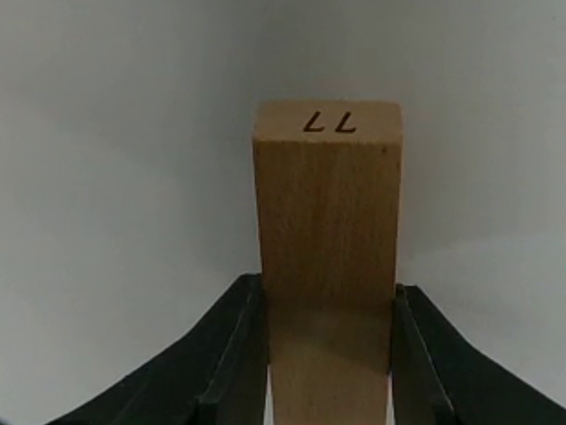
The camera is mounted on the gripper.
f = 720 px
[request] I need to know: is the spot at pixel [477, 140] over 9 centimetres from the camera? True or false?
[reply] true
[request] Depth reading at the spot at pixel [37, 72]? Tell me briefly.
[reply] Somewhere near 16.3 centimetres.
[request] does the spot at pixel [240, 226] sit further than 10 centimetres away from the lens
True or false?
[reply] true
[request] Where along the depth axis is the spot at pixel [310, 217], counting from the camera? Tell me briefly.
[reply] Close to 12.4 centimetres.
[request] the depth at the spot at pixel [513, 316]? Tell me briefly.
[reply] 16.1 centimetres from the camera.
